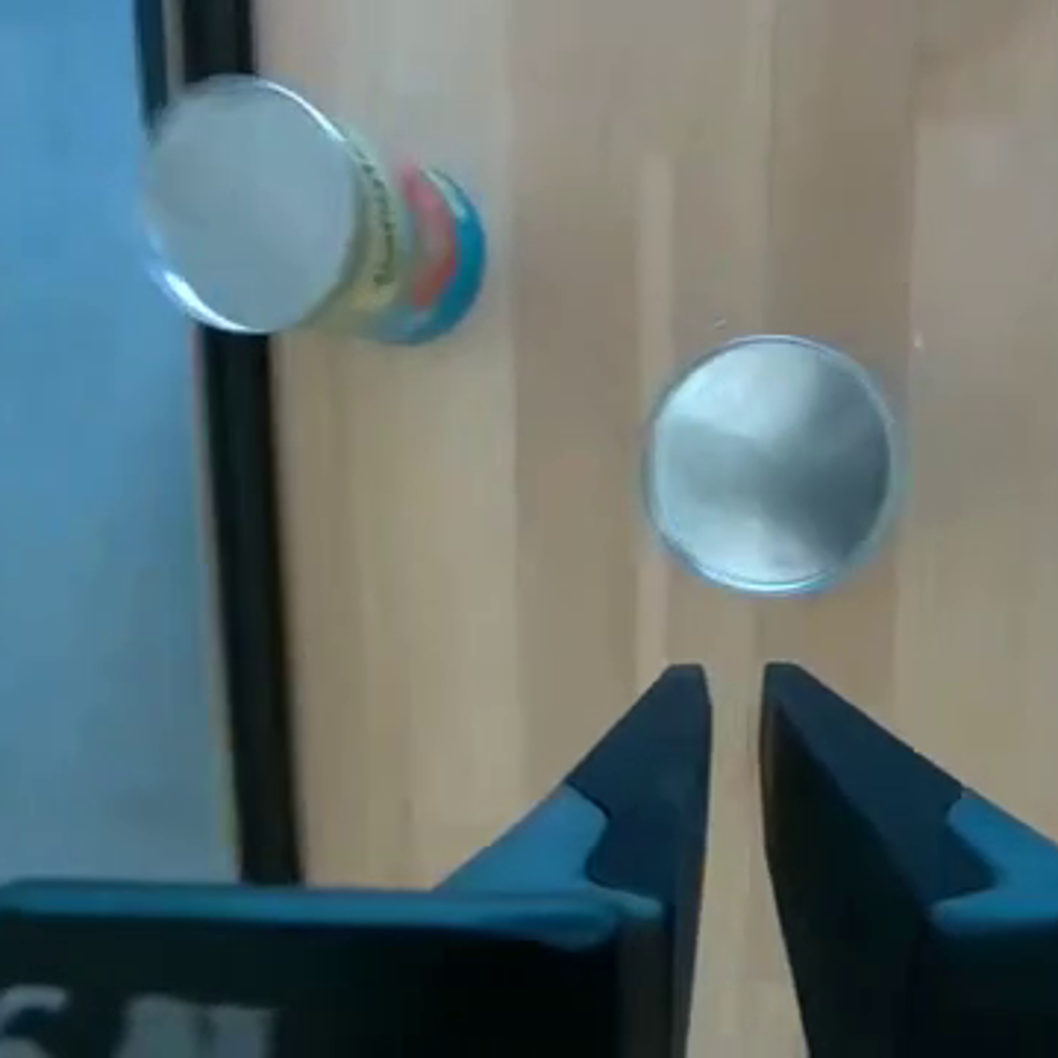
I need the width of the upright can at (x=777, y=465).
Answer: 6.5 cm.
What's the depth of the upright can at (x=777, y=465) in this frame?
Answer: 24.5 cm.
